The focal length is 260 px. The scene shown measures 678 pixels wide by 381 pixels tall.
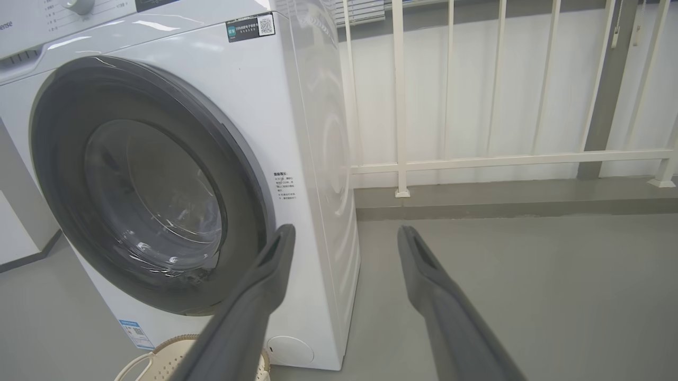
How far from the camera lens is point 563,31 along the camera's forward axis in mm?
997

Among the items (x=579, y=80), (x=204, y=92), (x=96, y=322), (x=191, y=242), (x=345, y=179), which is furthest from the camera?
(x=579, y=80)

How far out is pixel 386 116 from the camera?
1.319 meters

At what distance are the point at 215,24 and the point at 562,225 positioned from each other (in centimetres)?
132.8

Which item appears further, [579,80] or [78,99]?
[579,80]

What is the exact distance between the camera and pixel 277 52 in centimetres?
33.1

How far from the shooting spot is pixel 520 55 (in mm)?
1063

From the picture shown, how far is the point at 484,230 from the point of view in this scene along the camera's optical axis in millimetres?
1081

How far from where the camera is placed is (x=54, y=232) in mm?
1531

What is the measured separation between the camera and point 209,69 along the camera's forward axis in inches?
13.99

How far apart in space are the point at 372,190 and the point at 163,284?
44.00 inches

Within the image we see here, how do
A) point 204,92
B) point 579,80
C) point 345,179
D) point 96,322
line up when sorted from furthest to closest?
point 579,80 > point 96,322 > point 345,179 > point 204,92

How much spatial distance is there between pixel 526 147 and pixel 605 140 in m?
0.302

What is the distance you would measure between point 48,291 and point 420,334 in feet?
4.983

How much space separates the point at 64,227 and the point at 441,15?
1.454 m

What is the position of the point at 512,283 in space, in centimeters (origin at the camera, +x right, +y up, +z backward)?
(54.3, -22.6, -79.1)

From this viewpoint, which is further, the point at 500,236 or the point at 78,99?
the point at 500,236

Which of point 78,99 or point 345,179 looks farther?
point 345,179

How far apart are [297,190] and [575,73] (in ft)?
4.452

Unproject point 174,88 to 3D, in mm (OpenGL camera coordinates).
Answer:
(-214, 161, -338)

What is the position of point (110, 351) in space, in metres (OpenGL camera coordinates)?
(-0.669, -0.418, -0.745)

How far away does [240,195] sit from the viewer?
0.398 metres

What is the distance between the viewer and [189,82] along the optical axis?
14.51 inches
